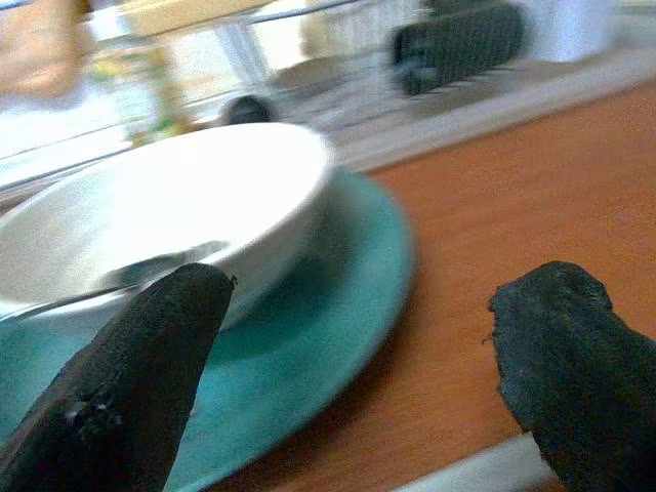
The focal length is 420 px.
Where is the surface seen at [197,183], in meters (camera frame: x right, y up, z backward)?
(-0.077, 0.035, -0.245)

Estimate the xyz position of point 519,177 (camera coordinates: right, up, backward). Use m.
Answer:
(0.121, 0.041, -0.257)

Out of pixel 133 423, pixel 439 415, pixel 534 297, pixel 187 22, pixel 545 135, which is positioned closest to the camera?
pixel 133 423

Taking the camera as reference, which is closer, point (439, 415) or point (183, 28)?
point (439, 415)

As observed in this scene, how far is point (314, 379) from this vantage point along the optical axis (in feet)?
0.44

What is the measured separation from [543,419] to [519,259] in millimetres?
129

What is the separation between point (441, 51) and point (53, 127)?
492mm

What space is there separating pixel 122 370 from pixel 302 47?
447 millimetres

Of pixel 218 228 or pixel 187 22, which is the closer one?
pixel 218 228

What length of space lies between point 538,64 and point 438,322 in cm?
34.8

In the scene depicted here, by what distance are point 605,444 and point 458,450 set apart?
0.07m

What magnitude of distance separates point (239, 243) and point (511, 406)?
0.279ft

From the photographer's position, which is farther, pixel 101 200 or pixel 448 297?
pixel 101 200

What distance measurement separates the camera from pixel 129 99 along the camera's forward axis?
16.56 inches

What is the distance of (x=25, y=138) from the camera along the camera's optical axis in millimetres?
535

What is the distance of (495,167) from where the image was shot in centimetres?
27.5

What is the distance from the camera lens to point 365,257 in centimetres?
18.5

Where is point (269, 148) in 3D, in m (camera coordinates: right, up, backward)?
(-0.032, 0.052, -0.226)

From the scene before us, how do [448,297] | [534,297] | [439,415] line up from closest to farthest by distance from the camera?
[534,297] < [439,415] < [448,297]

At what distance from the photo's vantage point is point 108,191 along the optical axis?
0.753 ft

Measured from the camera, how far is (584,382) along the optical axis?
0.07m

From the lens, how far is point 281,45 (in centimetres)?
43.6

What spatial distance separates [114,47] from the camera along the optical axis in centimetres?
40.9
